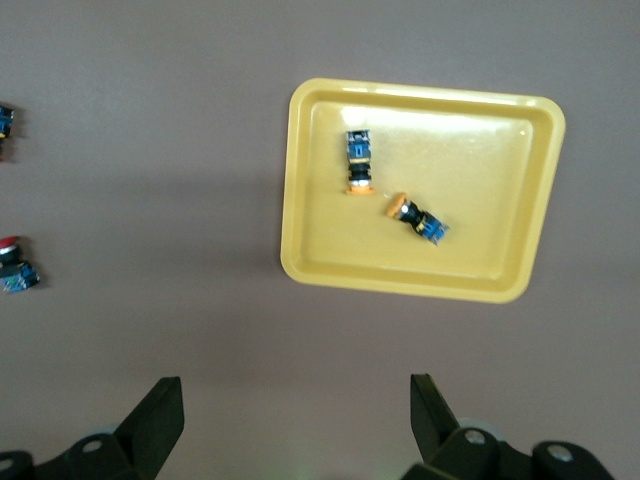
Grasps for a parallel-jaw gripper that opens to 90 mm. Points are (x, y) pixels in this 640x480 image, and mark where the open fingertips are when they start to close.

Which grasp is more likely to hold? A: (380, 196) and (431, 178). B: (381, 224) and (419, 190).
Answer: B

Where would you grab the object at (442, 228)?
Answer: [[404, 232], [428, 202]]

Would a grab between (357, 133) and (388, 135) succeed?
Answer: No

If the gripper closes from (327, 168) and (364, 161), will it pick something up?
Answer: No

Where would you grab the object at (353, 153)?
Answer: [[339, 162], [377, 162]]

